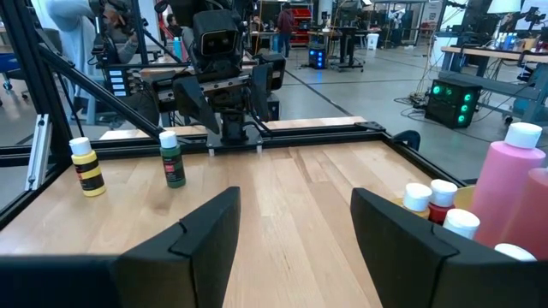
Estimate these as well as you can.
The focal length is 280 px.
Q1. Against the white cap near (524, 133), is the yellow bottle near (84, 156) positioned right or left in this shot?
A1. Left

Q2. would the white cap near (524, 133) travel farther from the camera or closer to it on its way to the green paint bottle near (169, 149)?
A2. Farther

Q3. Relative position in the image: is the green paint bottle near (169, 149) right or left of the white cap near (524, 133)?
A3. Left

Q4. hey, quick one: if someone slid the yellow bottle near (84, 156) over to the white cap near (524, 133), would it be getting closer to the camera or farther from it?
A4. Closer

